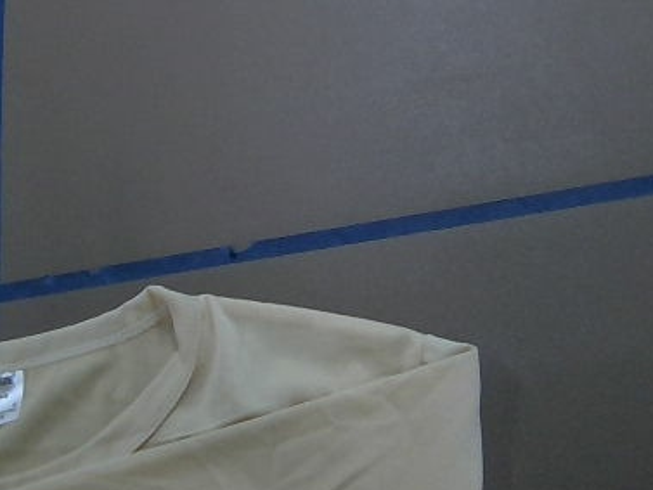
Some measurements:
[INFO] point-to-point distance pixel <12, 397>–pixel <274, 19> (millimetres): 247
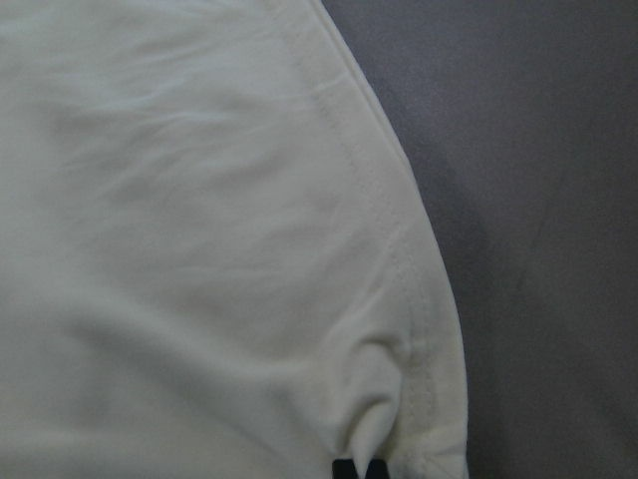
[INFO] point-to-point distance pixel <148, 292>–pixel <355, 228> (millimetres): 86
